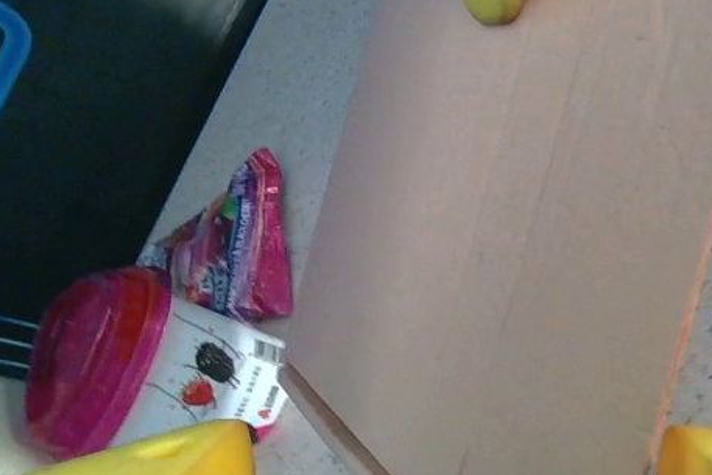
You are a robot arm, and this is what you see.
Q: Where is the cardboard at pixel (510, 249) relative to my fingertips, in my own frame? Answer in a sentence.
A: Go 1.0 cm right, 1.7 cm up and 3.6 cm forward.
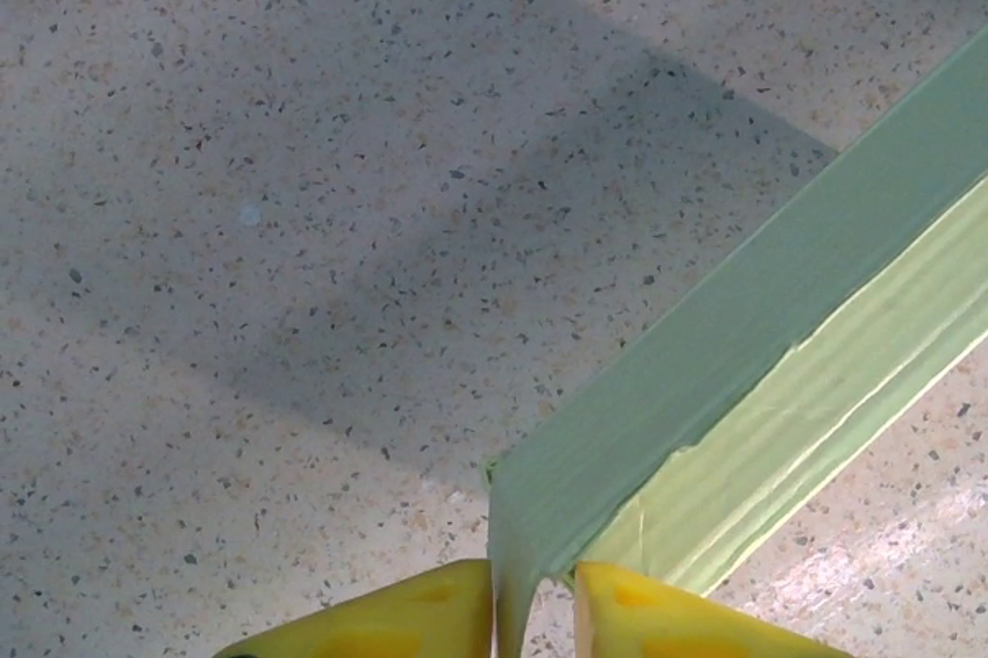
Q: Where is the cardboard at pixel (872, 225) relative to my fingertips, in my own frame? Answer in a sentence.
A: Go 5.3 cm right, 4.7 cm up and 3.2 cm forward.
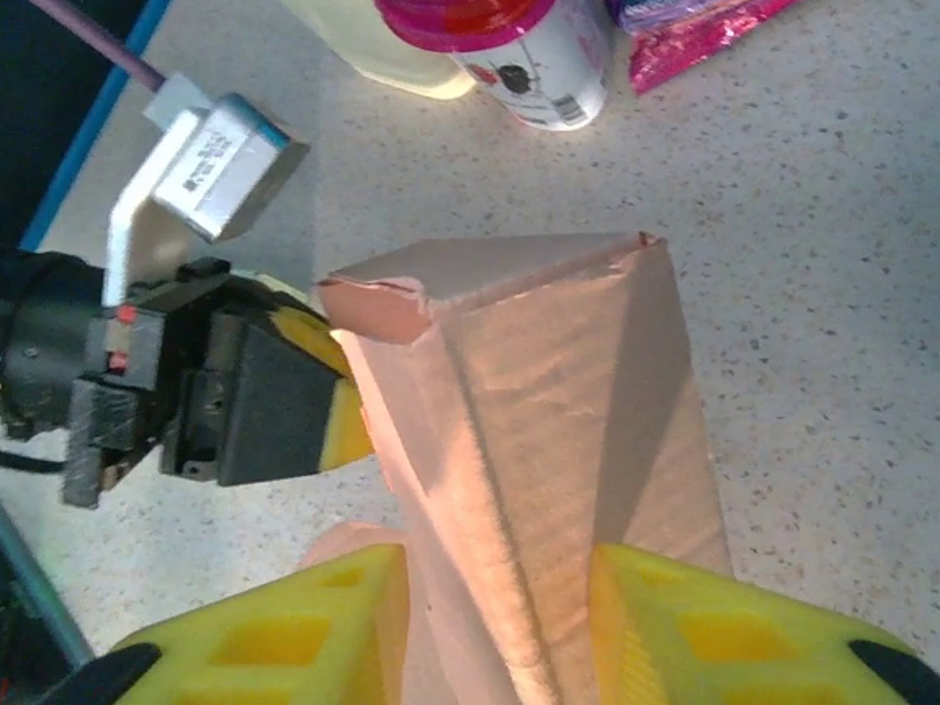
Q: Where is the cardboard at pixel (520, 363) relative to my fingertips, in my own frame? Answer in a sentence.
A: Go 0.3 cm right, 3.1 cm up and 0.7 cm forward.
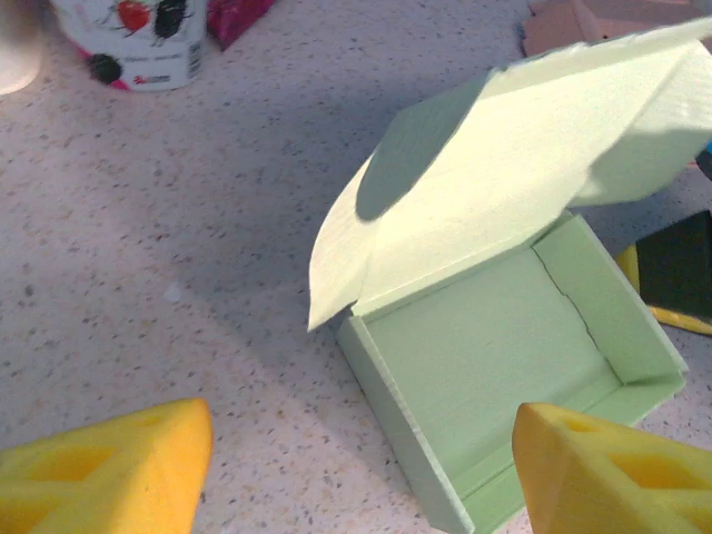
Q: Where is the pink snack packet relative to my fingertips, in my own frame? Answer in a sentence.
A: Go 8.4 cm left, 9.0 cm up and 24.0 cm forward.
